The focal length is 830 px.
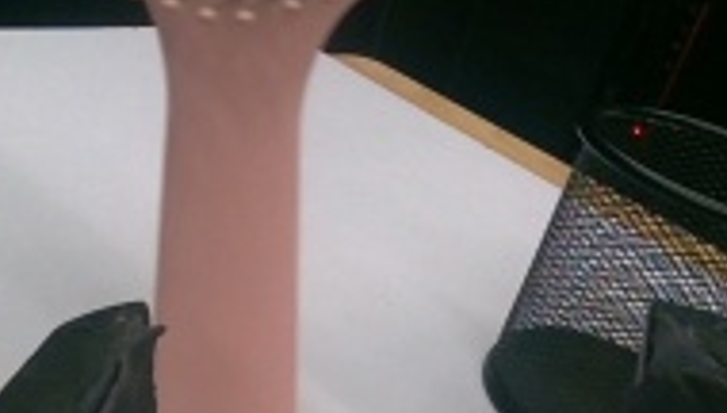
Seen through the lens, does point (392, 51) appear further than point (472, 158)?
Yes

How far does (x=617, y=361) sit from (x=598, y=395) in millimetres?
14

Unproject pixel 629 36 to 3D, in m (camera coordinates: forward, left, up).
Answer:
(1.700, -0.518, 0.328)

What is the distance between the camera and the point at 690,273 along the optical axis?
0.232 meters

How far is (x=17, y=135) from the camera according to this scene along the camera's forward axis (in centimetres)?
36.2

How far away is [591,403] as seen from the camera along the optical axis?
25.7 centimetres

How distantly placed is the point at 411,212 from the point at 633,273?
6.89 inches

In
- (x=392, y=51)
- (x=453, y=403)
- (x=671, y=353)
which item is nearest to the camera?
(x=671, y=353)

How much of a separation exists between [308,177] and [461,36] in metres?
1.175

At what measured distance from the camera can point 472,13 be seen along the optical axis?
151.7 centimetres

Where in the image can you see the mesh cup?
(667, 288)

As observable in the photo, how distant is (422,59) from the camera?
1.539 meters

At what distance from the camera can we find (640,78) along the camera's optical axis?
1.911 meters

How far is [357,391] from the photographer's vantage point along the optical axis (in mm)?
269

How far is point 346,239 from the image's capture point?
1.190 ft

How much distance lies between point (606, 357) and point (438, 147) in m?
0.265

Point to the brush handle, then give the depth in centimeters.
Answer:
[227,323], 13.1 centimeters

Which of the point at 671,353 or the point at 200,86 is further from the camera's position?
the point at 200,86

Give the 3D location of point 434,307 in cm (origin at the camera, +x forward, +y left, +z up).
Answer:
(33.2, -2.8, -4.1)
